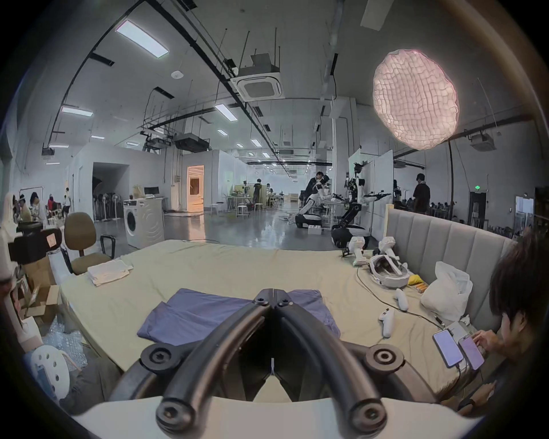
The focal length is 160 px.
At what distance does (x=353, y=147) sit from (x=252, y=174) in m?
4.826

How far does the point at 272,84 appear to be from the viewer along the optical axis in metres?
2.628

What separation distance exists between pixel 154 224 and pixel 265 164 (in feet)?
20.230

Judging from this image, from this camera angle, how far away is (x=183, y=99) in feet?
16.060

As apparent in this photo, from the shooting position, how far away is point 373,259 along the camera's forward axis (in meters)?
0.845

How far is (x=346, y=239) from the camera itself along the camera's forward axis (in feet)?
8.633

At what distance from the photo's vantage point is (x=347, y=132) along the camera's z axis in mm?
5444

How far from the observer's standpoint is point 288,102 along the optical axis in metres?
5.926

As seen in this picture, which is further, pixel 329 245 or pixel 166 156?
pixel 166 156

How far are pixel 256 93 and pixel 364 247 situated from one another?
3982 millimetres

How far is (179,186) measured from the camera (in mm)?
7197

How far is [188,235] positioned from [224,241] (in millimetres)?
1045

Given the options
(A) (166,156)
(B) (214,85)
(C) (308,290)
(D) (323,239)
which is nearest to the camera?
(C) (308,290)

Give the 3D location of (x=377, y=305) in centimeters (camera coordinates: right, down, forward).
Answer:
(42.9, 35.8, 52.9)

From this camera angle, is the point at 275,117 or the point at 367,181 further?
the point at 275,117

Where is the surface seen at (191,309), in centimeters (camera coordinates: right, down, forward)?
(-31.5, 33.9, 50.5)

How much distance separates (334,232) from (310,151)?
6036 millimetres

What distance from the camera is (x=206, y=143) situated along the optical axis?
6.763 meters

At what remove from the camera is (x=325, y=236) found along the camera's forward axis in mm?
3513

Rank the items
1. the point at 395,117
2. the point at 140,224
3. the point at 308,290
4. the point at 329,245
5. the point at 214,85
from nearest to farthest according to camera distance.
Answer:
the point at 308,290 < the point at 395,117 < the point at 140,224 < the point at 329,245 < the point at 214,85

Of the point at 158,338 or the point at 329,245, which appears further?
the point at 329,245

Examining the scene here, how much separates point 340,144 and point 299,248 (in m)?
4.925

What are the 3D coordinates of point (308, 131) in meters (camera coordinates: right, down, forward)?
(1.725, -4.505, 7.404)
